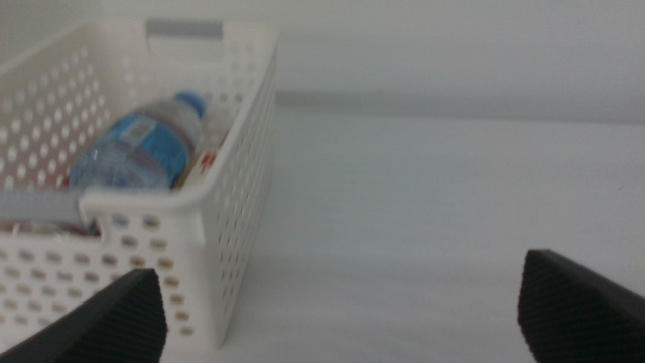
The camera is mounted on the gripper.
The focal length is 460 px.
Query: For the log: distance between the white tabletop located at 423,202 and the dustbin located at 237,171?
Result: 23.4 cm
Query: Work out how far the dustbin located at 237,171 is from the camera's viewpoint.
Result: 29.4 cm
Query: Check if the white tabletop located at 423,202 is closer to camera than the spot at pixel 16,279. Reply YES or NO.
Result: NO
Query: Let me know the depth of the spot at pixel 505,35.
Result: 56.8 cm
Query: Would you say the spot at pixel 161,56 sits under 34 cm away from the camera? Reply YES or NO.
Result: NO
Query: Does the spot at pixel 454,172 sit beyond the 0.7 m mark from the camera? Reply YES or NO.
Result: NO
